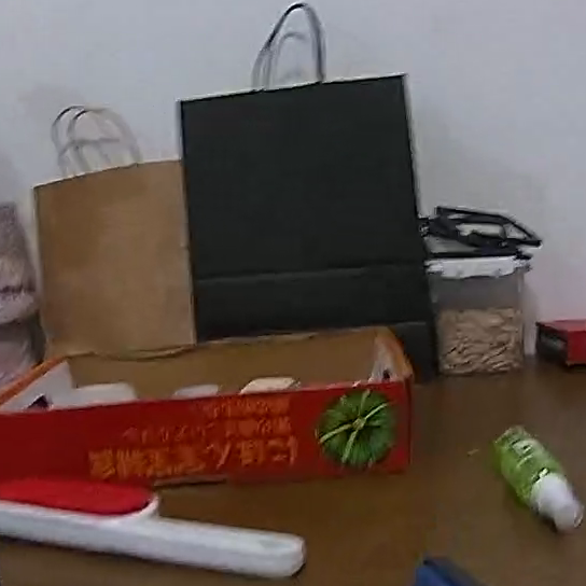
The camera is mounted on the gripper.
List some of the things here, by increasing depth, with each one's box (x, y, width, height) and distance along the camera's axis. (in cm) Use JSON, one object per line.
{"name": "green bottle", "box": [490, 427, 93, 103], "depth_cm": 47.5}
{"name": "clear plastic jar", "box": [428, 257, 100, 118], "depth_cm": 81.2}
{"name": "black paper bag", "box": [180, 76, 256, 300], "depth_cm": 82.1}
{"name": "brown paper bag", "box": [34, 161, 161, 196], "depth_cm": 92.9}

